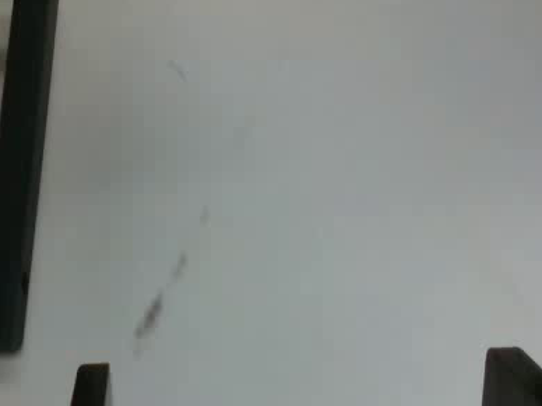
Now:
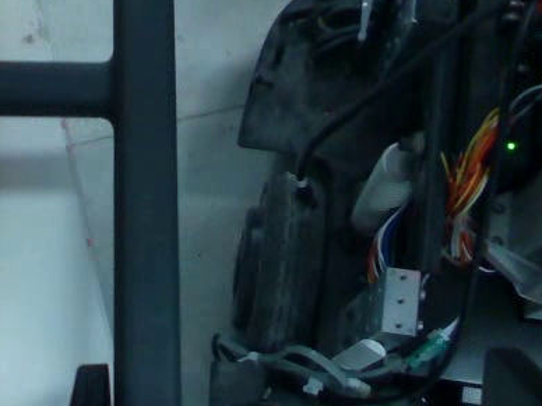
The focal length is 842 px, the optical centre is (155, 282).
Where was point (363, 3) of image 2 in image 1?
out of view
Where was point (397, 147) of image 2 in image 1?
out of view
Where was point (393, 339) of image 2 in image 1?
out of view
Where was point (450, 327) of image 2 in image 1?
out of view
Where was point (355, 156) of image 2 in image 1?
out of view
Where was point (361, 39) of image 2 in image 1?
out of view
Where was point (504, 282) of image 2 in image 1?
out of view
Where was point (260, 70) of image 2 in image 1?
out of view
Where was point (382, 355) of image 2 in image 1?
out of view
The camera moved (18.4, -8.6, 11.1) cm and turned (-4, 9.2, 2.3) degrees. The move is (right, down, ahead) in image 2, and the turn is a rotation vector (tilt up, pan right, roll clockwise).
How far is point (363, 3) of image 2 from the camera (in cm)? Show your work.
In image 1: out of view, so can't triangulate
Depth ≈ 65.8 cm
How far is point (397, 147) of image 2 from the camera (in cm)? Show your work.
In image 1: out of view, so can't triangulate
Depth ≈ 56.1 cm
